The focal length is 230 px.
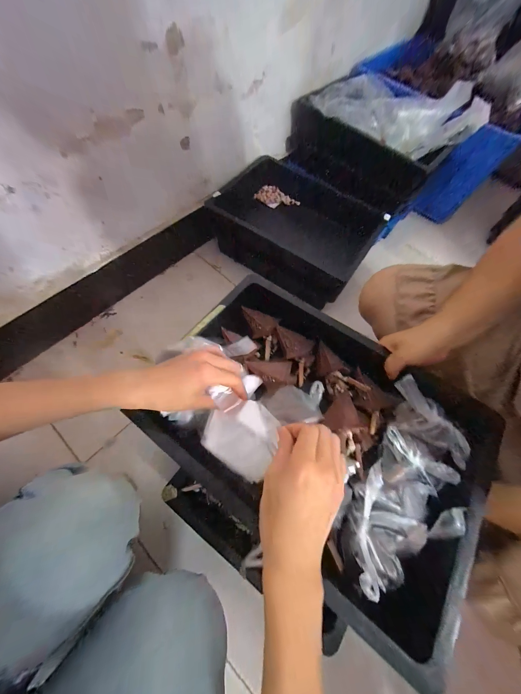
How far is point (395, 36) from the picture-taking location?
740 mm

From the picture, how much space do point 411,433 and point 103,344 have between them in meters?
0.754

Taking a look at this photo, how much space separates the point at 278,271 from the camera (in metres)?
0.798

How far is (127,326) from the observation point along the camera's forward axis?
26.78 inches

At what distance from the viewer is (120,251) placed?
0.582 metres

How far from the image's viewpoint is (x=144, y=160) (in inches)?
20.33

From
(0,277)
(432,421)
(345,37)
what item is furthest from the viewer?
(345,37)

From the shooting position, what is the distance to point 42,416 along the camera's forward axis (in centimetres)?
24.0

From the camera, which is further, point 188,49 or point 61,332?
point 61,332

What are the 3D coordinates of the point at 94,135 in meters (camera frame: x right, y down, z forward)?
(-0.274, -0.349, 0.382)

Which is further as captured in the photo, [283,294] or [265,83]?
[265,83]

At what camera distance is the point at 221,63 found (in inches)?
18.78

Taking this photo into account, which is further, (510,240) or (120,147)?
(120,147)

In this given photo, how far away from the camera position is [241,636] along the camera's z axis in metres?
0.432

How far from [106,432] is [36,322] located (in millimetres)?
295

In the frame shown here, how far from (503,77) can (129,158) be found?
1198 millimetres

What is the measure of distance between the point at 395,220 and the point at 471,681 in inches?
46.74

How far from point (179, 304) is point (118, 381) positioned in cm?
49.5

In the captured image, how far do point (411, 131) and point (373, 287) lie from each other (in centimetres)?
51.3

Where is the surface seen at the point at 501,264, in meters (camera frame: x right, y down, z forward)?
(0.294, -0.101, 0.282)

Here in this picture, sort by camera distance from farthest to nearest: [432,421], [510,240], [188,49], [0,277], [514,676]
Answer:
[514,676], [0,277], [188,49], [432,421], [510,240]

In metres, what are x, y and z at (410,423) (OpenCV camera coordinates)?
(0.226, 0.115, 0.348)

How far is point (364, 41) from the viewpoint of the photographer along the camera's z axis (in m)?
0.712
